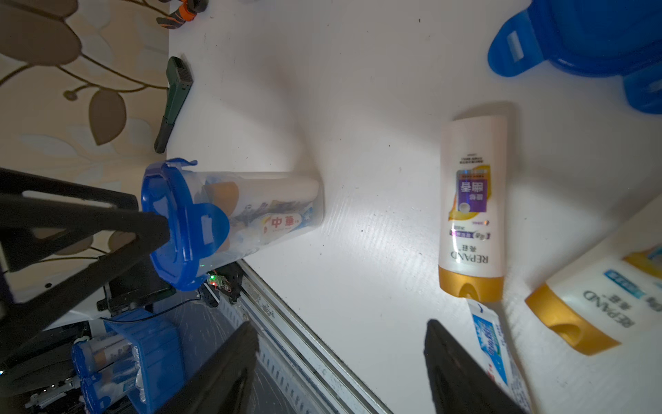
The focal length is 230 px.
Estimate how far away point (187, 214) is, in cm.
14.4
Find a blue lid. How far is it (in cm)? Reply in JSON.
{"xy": [166, 199], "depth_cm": 14.9}
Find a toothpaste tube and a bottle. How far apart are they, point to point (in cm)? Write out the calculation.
Toothpaste tube: pixel (497, 364), depth ≈ 16.5 cm
Bottle: pixel (472, 260), depth ≈ 15.8 cm
Gap across the image ≈ 7.4 cm
Depth gap = 16.5 - 15.8 = 0.7 cm
Total distance = sqrt(gap across the image^2 + depth gap^2) = sqrt(7.4^2 + 0.7^2) = 7.4 cm
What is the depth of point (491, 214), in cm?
15.0
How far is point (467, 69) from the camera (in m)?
0.168
